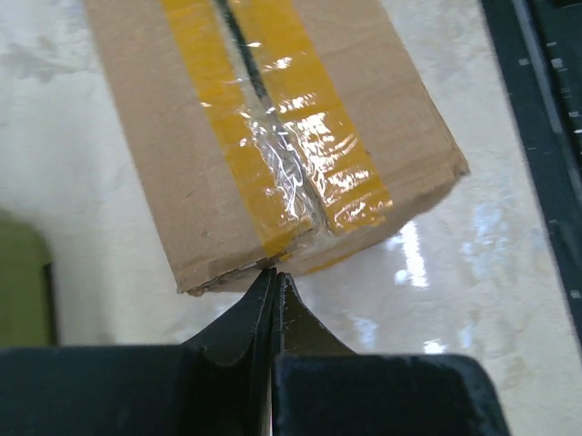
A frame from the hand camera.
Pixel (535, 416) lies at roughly 23.5cm from the camera.
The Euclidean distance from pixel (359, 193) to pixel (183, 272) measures 6.4cm.
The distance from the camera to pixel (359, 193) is 11.7cm.
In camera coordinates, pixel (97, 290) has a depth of 27.2cm.
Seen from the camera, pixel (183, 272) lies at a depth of 11.9cm.
